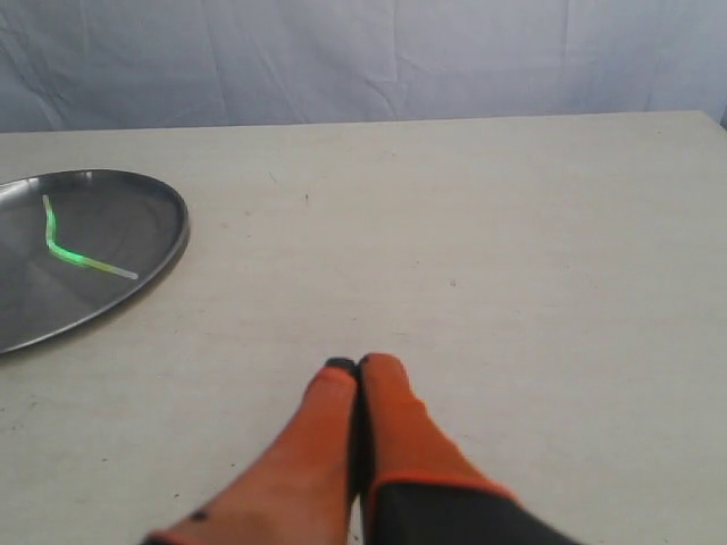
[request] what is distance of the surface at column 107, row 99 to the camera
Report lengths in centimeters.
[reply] 85.7
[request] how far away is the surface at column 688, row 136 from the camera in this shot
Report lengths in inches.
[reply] 24.0
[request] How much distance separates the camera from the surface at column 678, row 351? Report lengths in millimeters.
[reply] 354
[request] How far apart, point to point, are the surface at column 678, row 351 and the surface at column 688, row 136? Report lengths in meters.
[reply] 0.352
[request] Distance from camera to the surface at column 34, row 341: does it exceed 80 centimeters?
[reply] no
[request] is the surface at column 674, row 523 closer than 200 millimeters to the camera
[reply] no
